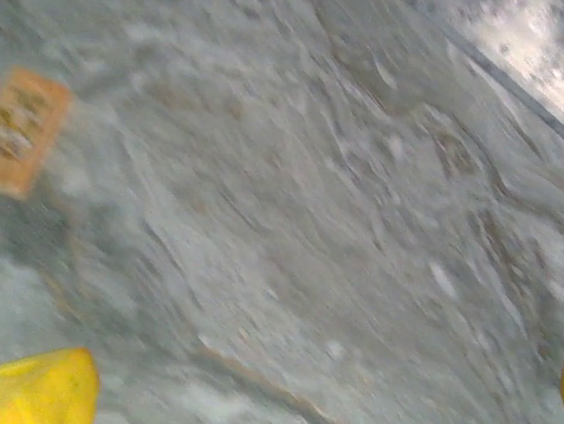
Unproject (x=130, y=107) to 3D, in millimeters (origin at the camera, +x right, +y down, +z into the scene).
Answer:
(-88, -62, 278)

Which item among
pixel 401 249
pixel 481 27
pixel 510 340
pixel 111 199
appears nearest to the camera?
pixel 111 199

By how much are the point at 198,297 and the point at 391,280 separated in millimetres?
141

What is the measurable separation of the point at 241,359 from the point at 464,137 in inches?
11.45

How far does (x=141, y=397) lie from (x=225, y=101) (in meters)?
0.183

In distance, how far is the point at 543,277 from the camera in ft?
1.353

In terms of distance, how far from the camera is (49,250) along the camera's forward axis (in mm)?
236

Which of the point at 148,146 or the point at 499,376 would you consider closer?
the point at 148,146

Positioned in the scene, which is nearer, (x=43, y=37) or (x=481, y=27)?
(x=43, y=37)

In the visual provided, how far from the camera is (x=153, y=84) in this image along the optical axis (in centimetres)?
28.9

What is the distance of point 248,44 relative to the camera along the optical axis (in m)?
0.334

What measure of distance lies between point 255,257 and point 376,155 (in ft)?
0.448

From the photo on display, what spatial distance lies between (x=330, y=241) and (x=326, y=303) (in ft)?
0.139

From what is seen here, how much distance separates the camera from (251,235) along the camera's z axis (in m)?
0.289

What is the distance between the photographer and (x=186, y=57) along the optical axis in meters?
0.306

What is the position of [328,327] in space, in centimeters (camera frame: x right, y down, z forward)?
(2.9, 7.3, 29.4)

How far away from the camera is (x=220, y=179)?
291mm

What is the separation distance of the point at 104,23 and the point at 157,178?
0.103m

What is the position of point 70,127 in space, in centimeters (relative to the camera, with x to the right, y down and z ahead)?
(-11.4, -4.6, 25.8)

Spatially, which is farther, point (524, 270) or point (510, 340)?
point (524, 270)

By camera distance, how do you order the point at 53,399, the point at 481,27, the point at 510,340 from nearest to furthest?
the point at 53,399, the point at 510,340, the point at 481,27

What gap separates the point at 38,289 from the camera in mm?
229

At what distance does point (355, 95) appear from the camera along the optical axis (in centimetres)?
37.0
